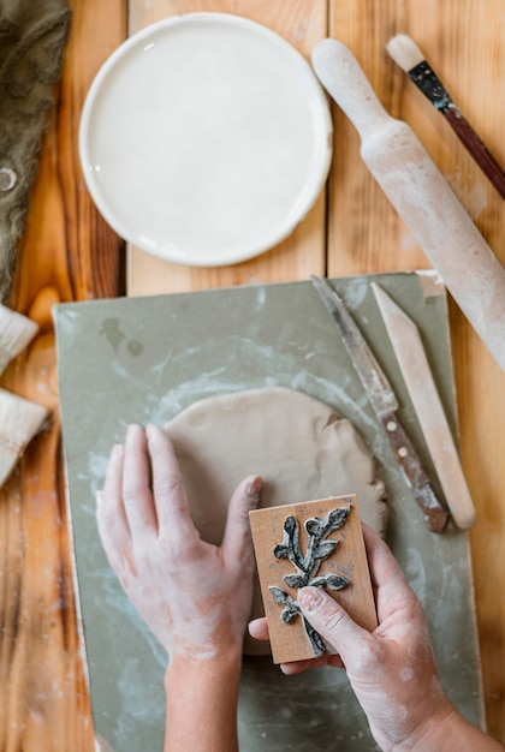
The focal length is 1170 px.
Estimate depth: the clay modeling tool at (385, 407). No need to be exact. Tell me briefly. It's about 90 cm away.
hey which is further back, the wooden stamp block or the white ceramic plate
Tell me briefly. The white ceramic plate is further.
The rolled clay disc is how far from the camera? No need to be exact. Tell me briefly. Looks like 90 cm.
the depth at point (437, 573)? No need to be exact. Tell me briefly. Its depth is about 90 cm.
